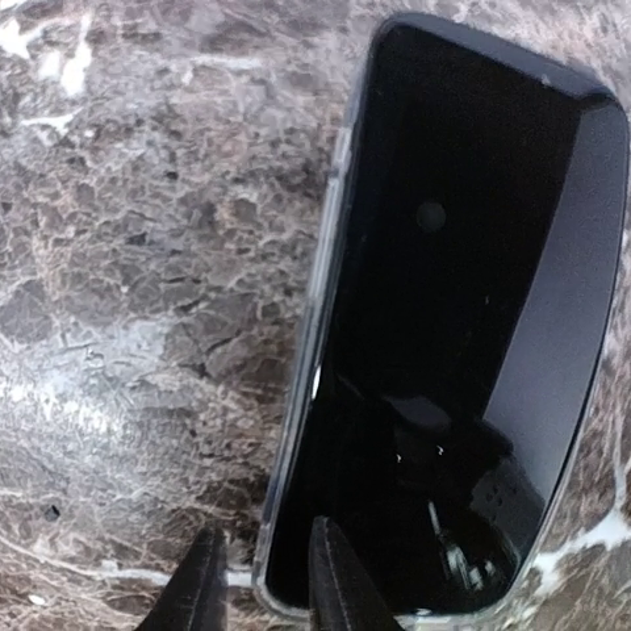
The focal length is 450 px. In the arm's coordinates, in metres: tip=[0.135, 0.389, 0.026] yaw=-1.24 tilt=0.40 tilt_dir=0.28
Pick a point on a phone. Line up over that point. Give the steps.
Phone: at (455, 318)
Spot straight below the gripper: (267, 525)
Gap right in the image ≈ 0.045 m
Gap up in the image ≈ 0.050 m
Image right, in the arm's axes = (cos(yaw), sin(yaw)) = (cos(-1.24), sin(-1.24)) = (0.325, -0.946)
Image up, in the arm's axes = (-sin(yaw), cos(yaw)) = (0.946, 0.325)
Move = gap right × image right + gap up × image up = 0.045 × (0.325, -0.946) + 0.050 × (0.946, 0.325) = (0.062, -0.026) m
New position = tip + move = (0.135, 0.389) + (0.062, -0.026) = (0.197, 0.363) m
Length of the move = √(0.062² + (-0.026)²) = 0.067 m
Already lined up (within 0.02 m)? 0.067 ≥ 0.02, so no
